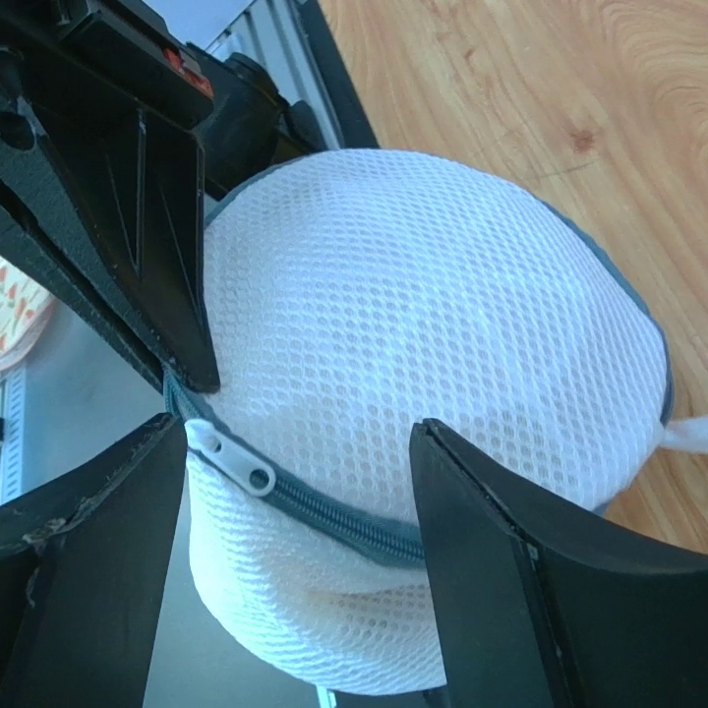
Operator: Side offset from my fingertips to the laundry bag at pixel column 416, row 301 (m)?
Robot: 0.034 meters right
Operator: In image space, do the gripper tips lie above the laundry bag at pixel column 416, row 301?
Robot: no
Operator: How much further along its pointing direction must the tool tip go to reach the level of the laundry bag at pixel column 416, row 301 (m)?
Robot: 0.042 meters
